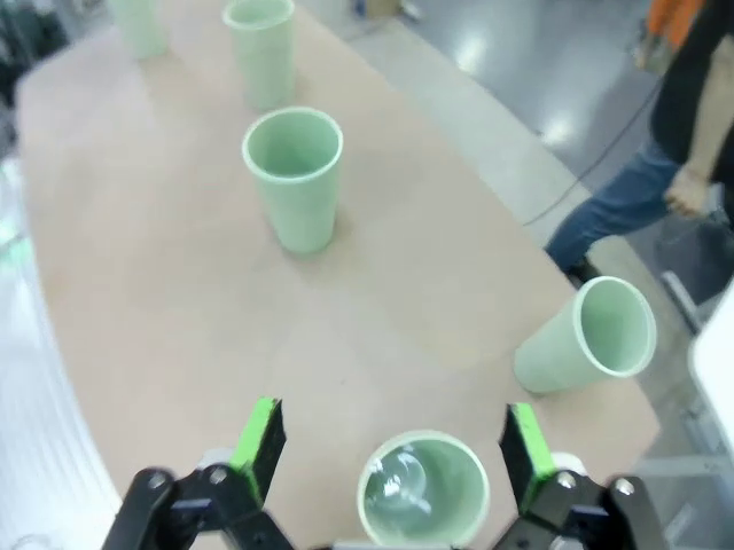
<question>whether the surface at (177, 39) is farther from the viewer than the surface at (59, 185)
(Y/N)</question>
<answer>Y</answer>
<question>which one closer to camera, the surface at (91, 416) or the surface at (681, 251)? Answer in a sentence.</question>
<answer>Of the surface at (91, 416) and the surface at (681, 251), the one in front from the camera's view is the surface at (91, 416).</answer>
<question>what depth is the surface at (557, 444) at
Answer in a sentence.</question>
<answer>The surface at (557, 444) lies at roughly 41.1 centimeters from the camera.</answer>
<question>Camera-to-surface at (551, 414) range? Answer in a sentence.</question>
<answer>The camera sees the surface at (551, 414) at a depth of 42.4 centimeters.</answer>
<question>What is the distance between the camera and the surface at (388, 283)? Answer in a sentence.</question>
<answer>The picture puts the surface at (388, 283) at a depth of 47.2 centimeters.</answer>
